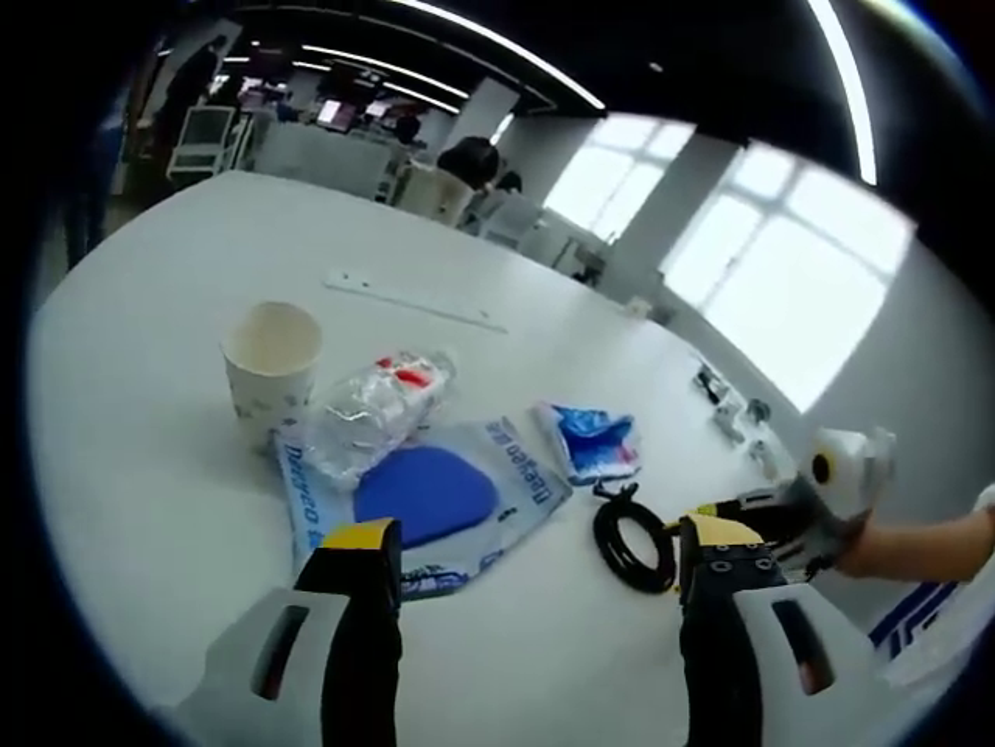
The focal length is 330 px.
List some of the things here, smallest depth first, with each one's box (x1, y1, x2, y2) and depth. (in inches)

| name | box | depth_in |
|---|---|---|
| white paper cup | [221, 302, 322, 453] | 5.8 |
| clear plastic bottle | [305, 350, 456, 490] | 7.1 |
| black coiled cable | [592, 482, 676, 594] | 9.8 |
| blue white snack wrapper | [275, 419, 572, 599] | 10.4 |
| blue white snack wrapper | [532, 403, 641, 486] | 14.5 |
| white office chair | [396, 163, 474, 227] | 86.0 |
| white office chair | [473, 191, 543, 251] | 107.7 |

